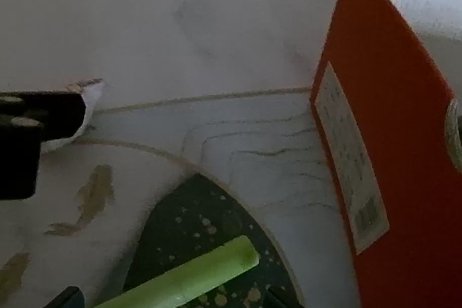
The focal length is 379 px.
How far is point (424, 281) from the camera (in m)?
0.120
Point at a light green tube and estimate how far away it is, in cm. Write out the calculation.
Pixel: (178, 286)
Edge pixels: (168, 270), (185, 303)
Span in pixels = sqrt((185 - 168)^2 + (303 - 270)^2) = 37 px
True span ≈ 1.8 cm
Depth = focal length * true span / span in pixels = 379 * 1.8 / 37 = 18.4 cm
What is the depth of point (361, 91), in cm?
15.9
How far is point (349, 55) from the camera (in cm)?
16.6
